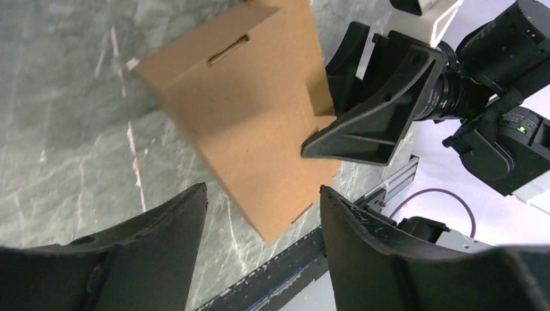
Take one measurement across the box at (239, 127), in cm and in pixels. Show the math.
Physical span ~ 9.2 cm
Endpoints: (201, 156), (304, 81)
Span in pixels = sqrt((304 - 201)**2 + (156 - 81)**2) = 127 px
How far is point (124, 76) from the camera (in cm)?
17.5
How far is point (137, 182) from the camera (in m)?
0.206
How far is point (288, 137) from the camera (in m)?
0.221
